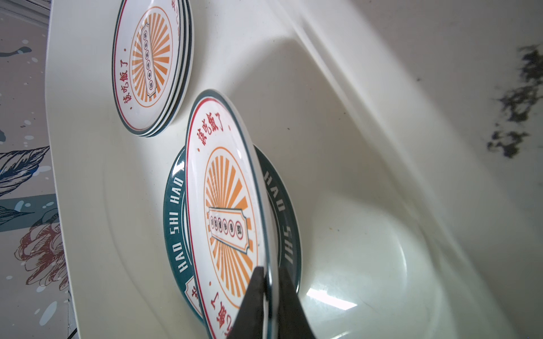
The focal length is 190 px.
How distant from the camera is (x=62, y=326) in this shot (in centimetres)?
64.1

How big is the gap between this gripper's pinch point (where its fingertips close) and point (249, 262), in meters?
0.04

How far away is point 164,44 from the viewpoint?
0.22 m

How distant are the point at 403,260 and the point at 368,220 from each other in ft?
0.09

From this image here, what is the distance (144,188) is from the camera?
0.950 ft

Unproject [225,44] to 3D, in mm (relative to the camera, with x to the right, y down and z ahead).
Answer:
(-42, -107, 179)

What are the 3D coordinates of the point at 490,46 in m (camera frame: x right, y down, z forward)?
(0.103, -0.053, 0.089)

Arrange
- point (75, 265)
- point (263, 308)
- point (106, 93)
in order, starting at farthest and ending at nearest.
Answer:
point (106, 93) > point (75, 265) > point (263, 308)

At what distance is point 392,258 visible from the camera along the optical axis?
0.11m

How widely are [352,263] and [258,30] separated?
0.579ft

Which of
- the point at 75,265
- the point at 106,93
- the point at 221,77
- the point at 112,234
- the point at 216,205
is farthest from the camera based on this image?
the point at 106,93

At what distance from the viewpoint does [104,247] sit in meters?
0.24

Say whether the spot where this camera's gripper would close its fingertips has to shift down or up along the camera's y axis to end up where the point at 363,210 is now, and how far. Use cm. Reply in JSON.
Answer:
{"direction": "up", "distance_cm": 2.4}

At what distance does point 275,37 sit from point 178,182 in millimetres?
170

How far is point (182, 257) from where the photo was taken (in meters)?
0.22

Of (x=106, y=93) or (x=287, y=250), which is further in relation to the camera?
(x=106, y=93)

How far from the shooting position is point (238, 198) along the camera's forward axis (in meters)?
0.13

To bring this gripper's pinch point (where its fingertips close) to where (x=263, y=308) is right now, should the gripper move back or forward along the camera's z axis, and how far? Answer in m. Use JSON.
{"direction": "back", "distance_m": 0.019}

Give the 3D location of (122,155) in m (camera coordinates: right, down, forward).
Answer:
(-0.234, -0.016, 0.302)

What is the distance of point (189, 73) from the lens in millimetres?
190

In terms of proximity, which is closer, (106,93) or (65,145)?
(65,145)

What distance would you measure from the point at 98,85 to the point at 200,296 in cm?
33.8

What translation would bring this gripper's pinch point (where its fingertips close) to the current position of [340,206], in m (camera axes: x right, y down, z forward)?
(0.048, -0.025, 0.035)

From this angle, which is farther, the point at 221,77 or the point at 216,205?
the point at 221,77

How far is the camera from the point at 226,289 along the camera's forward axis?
15.7 cm

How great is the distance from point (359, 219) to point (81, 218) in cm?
31.7

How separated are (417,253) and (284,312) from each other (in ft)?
0.28
